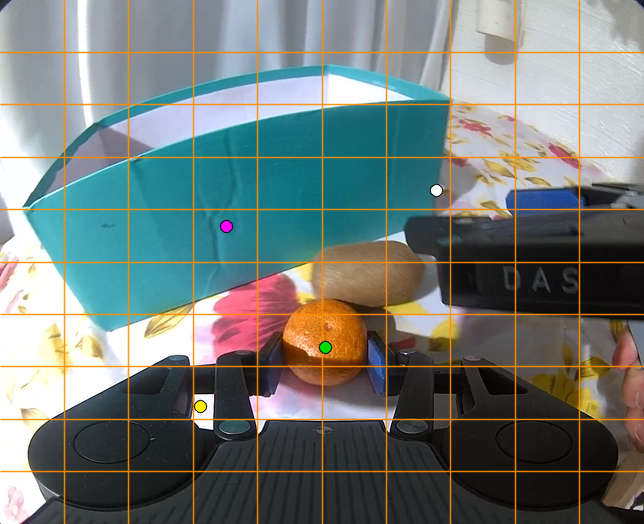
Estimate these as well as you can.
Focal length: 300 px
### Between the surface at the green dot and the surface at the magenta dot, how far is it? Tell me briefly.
Estimated: 9.1 cm.

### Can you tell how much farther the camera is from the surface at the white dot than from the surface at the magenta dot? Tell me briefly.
Just about 5.9 cm.

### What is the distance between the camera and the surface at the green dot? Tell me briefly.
12.3 cm, roughly.

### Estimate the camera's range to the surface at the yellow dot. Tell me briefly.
About 13.4 cm.

